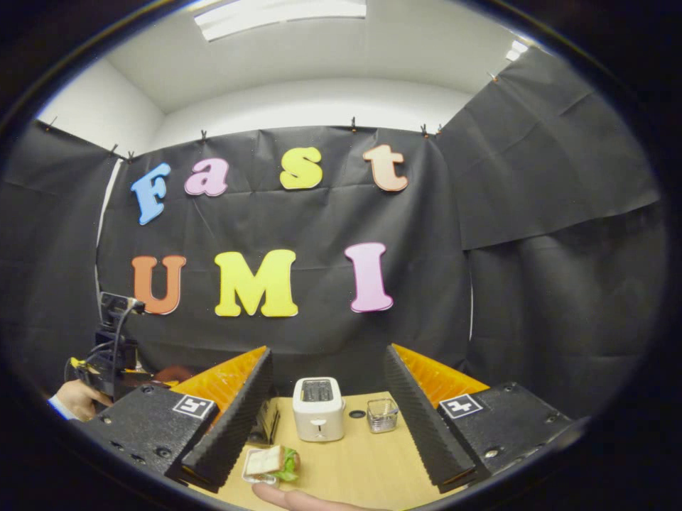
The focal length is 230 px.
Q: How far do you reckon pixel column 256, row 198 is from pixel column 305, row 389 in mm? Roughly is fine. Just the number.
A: 851
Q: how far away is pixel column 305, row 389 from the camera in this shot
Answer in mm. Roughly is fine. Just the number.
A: 557
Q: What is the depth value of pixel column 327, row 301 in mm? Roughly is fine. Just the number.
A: 880
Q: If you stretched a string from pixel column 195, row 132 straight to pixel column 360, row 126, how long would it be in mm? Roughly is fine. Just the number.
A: 994
